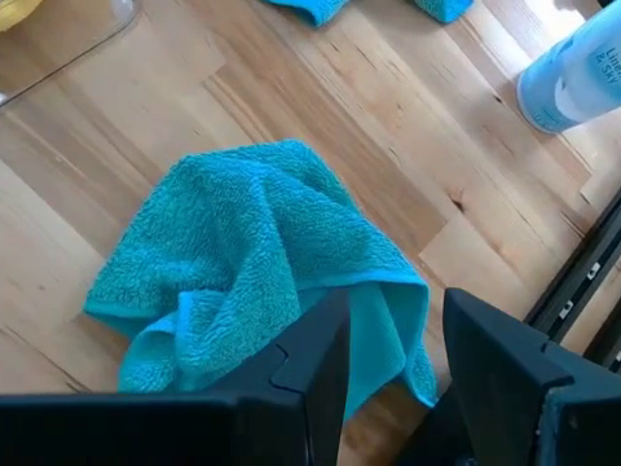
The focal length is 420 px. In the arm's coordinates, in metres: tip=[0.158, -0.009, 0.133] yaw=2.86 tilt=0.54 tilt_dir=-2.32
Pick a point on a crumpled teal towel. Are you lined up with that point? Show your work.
Crumpled teal towel: at (252, 259)
Going straight down, the gripper lands at: (316, 292)
Error right in the image ≈ -0.038 m
Error up in the image ≈ 0.016 m
Image right, in the arm's axes = (cos(yaw), sin(yaw)) = (cos(2.86), sin(2.86)) = (-0.961, 0.278)
Image up, in the arm's axes = (-sin(yaw), cos(yaw)) = (-0.278, -0.961)
Move = error right * image right + error up * image up = -0.038 * (-0.961, 0.278) + 0.016 * (-0.278, -0.961) = (0.032, -0.026) m
Target = tip + move = (0.158, -0.009) + (0.032, -0.026) = (0.190, -0.035) m
Distance to move = sqrt(0.032^2 + (-0.026)^2) = 0.041 m
Lined up (within 0.02 m)? 0.041 >= 0.02, so no
